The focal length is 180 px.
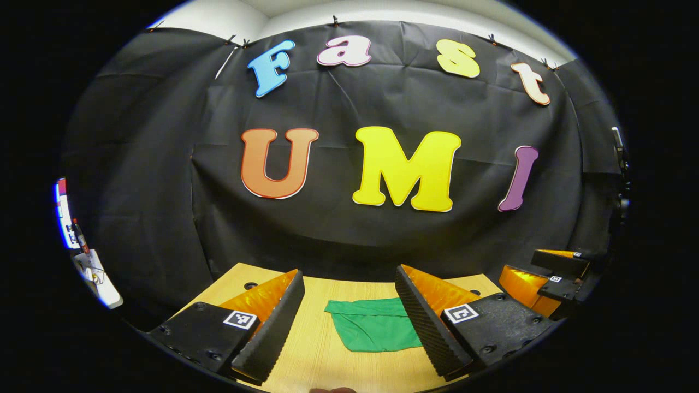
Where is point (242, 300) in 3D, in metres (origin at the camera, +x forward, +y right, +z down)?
(0.080, -0.069, 0.075)

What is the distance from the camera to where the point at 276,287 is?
104mm

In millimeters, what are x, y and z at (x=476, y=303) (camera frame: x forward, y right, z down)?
(60, 71, 66)

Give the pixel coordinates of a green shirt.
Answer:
(377, 327)

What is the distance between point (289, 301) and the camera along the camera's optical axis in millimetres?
96

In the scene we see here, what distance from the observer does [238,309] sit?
0.227ft

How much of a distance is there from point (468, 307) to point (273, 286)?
12.9 cm

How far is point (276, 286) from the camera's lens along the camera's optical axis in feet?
0.349

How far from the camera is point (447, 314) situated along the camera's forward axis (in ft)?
0.200

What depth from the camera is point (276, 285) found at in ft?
0.350

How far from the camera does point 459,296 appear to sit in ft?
0.259

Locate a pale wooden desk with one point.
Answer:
(322,349)

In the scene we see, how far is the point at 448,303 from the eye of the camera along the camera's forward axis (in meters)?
0.076
